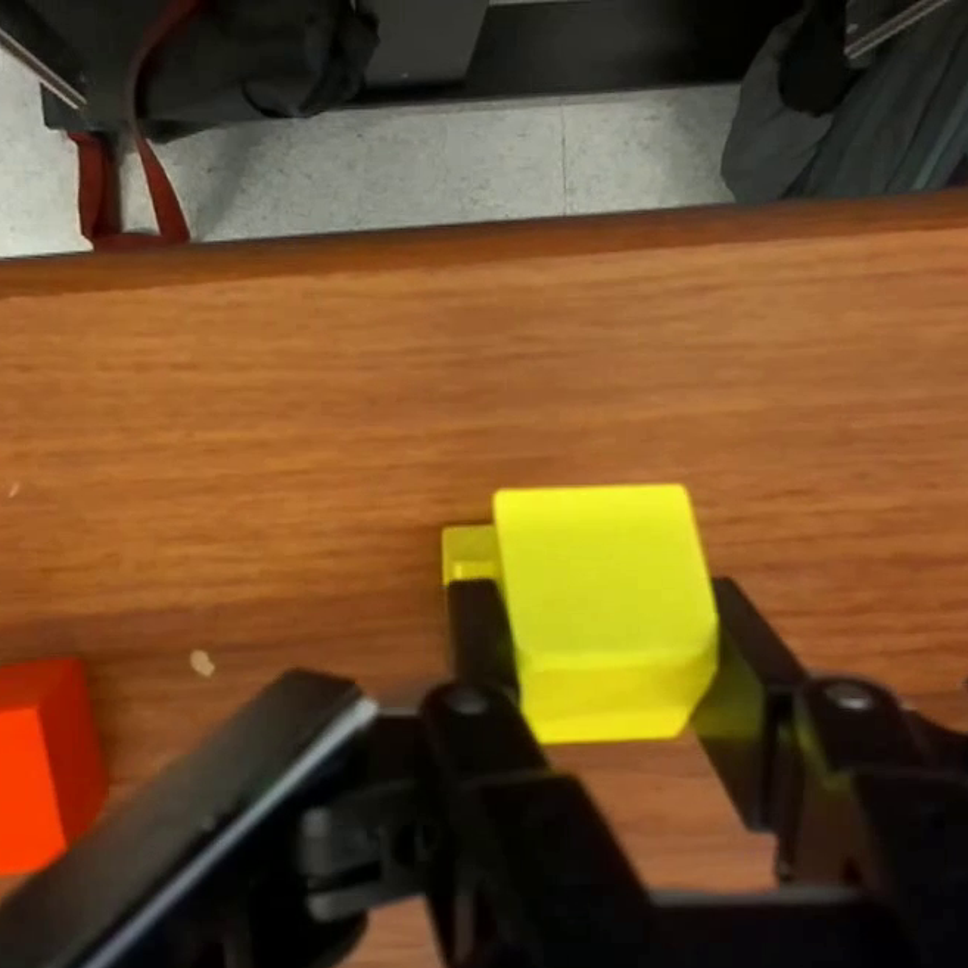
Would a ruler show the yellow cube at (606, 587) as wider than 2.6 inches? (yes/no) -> no
